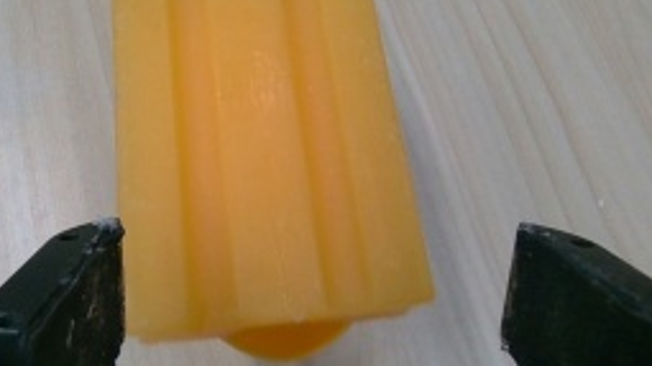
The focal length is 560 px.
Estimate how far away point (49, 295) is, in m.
0.071
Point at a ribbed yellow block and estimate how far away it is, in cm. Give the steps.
Position in the image: (267, 195)
Edge pixels: (119, 157), (400, 139)
Apparent size = √((400 − 119)² + (157 − 139)²) = 282 px
True size ≈ 7.1 cm
Depth = focal length × true size / apparent size = 560 × 7.1 / 282 = 14.1 cm
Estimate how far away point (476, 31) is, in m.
0.249
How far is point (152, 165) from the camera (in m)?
0.137
